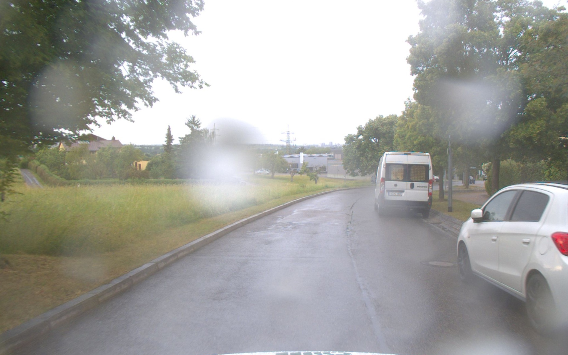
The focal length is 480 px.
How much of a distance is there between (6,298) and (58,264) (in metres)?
1.76

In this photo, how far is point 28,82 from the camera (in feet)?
20.0

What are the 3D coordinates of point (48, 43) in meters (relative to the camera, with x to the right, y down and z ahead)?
(-2.97, -1.55, 5.90)

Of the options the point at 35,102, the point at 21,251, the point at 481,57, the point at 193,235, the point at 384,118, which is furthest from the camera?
the point at 384,118

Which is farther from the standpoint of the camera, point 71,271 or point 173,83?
point 173,83

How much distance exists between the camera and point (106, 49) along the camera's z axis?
20.9 feet

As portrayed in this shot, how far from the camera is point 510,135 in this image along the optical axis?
40.0 feet

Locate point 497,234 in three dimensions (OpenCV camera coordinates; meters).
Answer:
(2.64, 0.72, 6.05)

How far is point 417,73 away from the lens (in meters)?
15.8

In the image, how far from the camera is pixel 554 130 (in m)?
11.7

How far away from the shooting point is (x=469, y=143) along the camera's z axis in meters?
15.0

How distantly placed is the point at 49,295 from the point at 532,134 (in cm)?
1079

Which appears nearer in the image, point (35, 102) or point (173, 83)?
point (35, 102)

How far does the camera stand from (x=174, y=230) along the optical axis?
38.2 ft

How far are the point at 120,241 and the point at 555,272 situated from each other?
25.0 feet

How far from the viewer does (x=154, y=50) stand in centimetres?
956

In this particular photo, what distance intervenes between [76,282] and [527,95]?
11477mm

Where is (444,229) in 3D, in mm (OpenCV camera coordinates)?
(4788, 1606, 14646)

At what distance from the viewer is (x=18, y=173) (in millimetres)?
6522

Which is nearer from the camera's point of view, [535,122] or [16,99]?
[16,99]

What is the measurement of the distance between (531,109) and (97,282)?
10.4 meters

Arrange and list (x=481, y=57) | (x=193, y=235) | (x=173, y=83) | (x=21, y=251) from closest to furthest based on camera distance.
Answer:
1. (x=21, y=251)
2. (x=173, y=83)
3. (x=193, y=235)
4. (x=481, y=57)

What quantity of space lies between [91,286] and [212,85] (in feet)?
16.6
